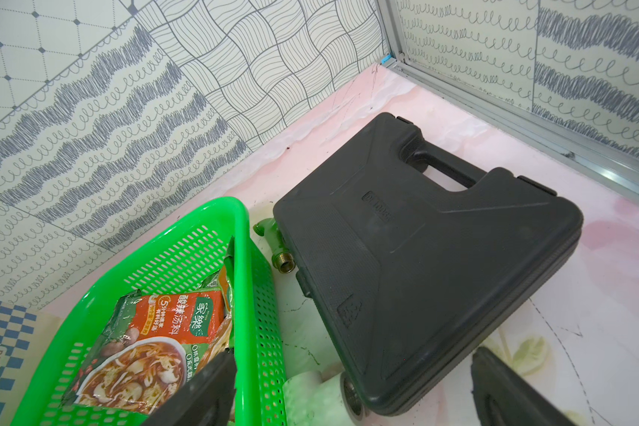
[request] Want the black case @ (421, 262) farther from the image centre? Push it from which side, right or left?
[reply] left
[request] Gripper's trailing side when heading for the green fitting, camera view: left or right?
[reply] right
